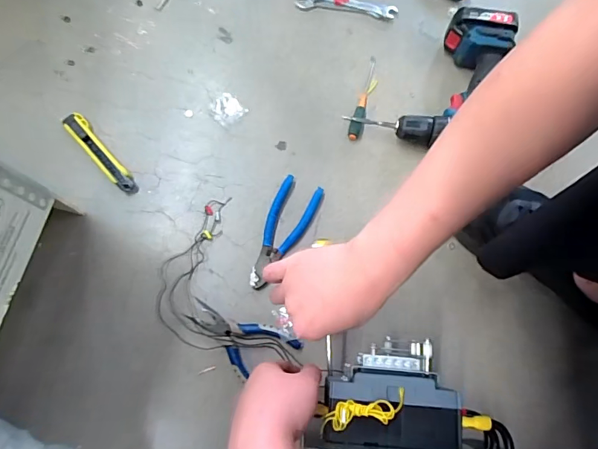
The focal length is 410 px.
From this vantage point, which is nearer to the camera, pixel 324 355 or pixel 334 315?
pixel 334 315

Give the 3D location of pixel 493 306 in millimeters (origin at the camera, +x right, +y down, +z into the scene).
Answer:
(257, 109, 542)

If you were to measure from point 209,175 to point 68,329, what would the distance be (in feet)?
0.91

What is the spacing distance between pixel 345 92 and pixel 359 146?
0.09m

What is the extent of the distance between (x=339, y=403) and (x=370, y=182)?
31.7 cm

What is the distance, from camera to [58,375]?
516 millimetres

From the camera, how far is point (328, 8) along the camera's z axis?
67.6 cm

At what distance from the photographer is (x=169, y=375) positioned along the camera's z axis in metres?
0.53

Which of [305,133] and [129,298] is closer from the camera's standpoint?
[129,298]

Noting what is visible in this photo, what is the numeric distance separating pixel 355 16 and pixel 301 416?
60.6 centimetres

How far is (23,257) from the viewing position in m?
0.48

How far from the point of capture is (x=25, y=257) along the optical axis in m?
0.48

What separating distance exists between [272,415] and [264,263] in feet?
0.79

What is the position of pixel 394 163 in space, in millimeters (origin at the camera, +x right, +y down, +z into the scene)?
(142, -91, 610)

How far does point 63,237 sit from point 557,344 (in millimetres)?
676

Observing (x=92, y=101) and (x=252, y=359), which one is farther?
(x=92, y=101)

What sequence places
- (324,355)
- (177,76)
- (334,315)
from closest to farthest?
(334,315) → (324,355) → (177,76)

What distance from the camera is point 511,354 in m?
0.53

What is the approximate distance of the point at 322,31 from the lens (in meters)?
0.67

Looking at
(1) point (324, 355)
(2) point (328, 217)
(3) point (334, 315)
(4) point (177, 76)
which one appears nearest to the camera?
(3) point (334, 315)

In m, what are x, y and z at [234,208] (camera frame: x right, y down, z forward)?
(-0.093, -0.023, 0.588)

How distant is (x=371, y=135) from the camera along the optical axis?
0.61m

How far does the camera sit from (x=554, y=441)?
1.641 feet
